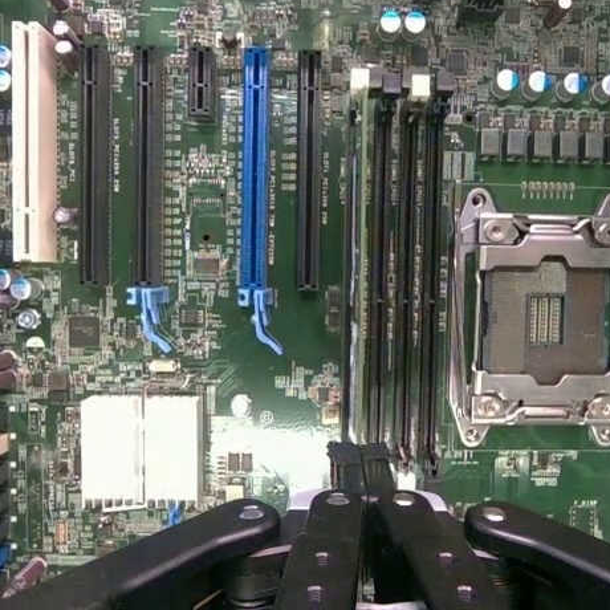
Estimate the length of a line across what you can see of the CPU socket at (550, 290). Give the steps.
Actual size ≈ 8.3 cm
Edges: (550, 215), (550, 423)
Apparent size = 423 - 215 = 208 px
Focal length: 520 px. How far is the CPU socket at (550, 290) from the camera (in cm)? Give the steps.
Depth = focal length × actual size / apparent size = 520 × 8.3 / 208 = 20.8 cm
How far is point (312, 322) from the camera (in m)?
0.208
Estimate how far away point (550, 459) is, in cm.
21.4
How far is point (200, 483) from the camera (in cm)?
20.5
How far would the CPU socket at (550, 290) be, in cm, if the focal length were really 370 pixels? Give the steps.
Depth = focal length × actual size / apparent size = 370 × 8.3 / 208 = 14.8 cm
